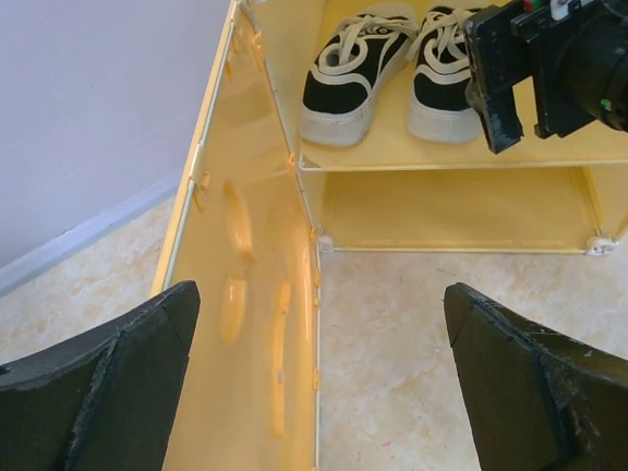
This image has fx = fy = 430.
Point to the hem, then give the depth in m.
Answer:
I can't spot any hem.
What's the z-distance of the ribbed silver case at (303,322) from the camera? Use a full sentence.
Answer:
There isn't a ribbed silver case in this view.
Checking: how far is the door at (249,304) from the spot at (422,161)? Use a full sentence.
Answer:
The segment joining the door at (249,304) and the spot at (422,161) has a length of 0.24 metres.
